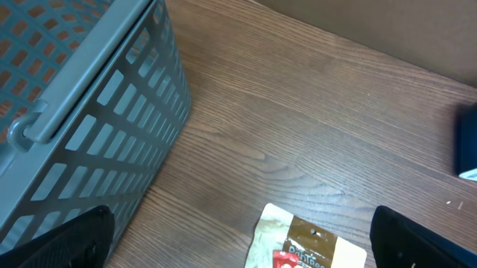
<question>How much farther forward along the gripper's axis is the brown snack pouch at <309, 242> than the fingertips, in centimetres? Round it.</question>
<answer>17 centimetres</answer>
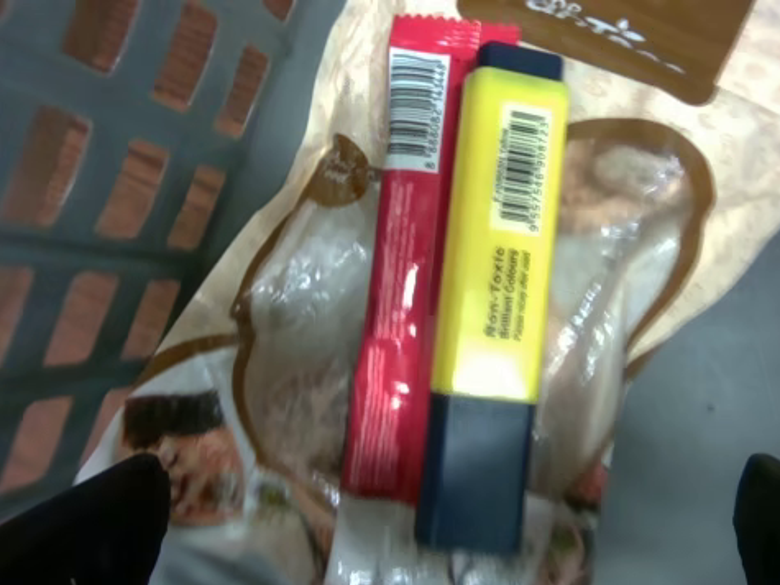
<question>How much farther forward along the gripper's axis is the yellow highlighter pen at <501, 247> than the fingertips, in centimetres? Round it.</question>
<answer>4 centimetres</answer>
